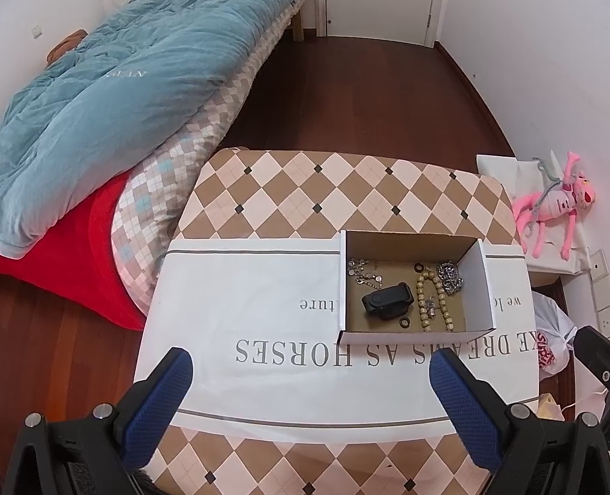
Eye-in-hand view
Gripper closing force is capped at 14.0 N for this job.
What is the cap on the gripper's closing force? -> 14.0 N
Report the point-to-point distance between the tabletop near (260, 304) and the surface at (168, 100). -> 41.9 centimetres
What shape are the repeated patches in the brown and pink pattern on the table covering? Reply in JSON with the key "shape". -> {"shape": "diamond"}
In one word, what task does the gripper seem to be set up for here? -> Sorting
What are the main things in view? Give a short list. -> Bed, quilt, table, open box with jewelry, pink plush toy, plastic bag, gripper
